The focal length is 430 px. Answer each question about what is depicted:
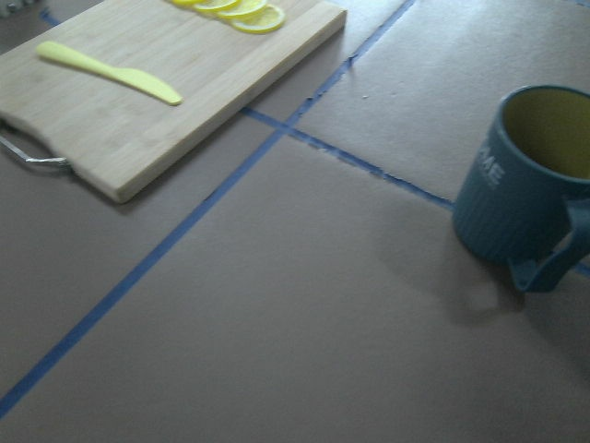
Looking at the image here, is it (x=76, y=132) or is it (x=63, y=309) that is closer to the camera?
(x=63, y=309)

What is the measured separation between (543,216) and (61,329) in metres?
0.308

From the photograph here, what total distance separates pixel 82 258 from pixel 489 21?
0.499 meters

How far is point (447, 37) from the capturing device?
47.9cm

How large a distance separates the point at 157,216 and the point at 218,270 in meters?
0.071

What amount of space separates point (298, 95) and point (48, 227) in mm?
247

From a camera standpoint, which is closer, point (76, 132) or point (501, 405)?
point (501, 405)

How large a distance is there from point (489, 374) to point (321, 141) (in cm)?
22.4

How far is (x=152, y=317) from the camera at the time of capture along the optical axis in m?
0.282

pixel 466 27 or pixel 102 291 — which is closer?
pixel 102 291

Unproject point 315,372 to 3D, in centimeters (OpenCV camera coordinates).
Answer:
(1.2, 9.0, 26.1)

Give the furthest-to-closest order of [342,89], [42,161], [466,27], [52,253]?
[466,27] → [342,89] → [42,161] → [52,253]

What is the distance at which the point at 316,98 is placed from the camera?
0.415 meters

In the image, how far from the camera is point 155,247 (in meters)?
0.313

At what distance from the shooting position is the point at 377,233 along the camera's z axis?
322 mm

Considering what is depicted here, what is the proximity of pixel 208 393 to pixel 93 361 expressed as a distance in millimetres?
76

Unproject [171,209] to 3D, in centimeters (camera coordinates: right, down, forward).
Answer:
(-9.6, -1.1, 33.4)

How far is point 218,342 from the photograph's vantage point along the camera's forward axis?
27.2 cm

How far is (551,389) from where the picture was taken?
0.839 feet

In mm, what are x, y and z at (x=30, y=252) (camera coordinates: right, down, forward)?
(-192, 21, 311)

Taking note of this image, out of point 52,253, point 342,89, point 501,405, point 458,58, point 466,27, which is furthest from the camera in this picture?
point 466,27

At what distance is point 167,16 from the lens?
1.555ft

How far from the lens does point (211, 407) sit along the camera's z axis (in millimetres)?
249
